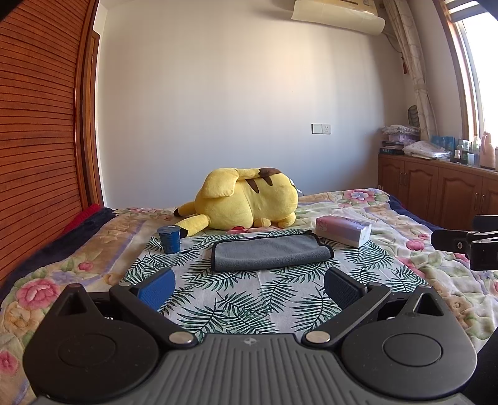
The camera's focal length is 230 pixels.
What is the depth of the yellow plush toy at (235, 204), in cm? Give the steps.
Real size ≈ 21.3 cm
Endpoints: (232, 168), (238, 225)
Size in pixels = √((238 − 232)² + (225 − 168)²) = 57 px
Depth = focal length × real size ÷ size in pixels = 230 × 21.3 ÷ 57 = 85.9 cm
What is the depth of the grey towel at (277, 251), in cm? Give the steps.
Real size ≈ 28.0 cm
Endpoints: (211, 258), (328, 247)
Size in pixels = √((328 − 211)² + (258 − 247)²) = 118 px
Depth = focal length × real size ÷ size in pixels = 230 × 28.0 ÷ 118 = 54.6 cm
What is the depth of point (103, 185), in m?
1.75
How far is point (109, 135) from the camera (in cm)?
162.6
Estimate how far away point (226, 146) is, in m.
1.78
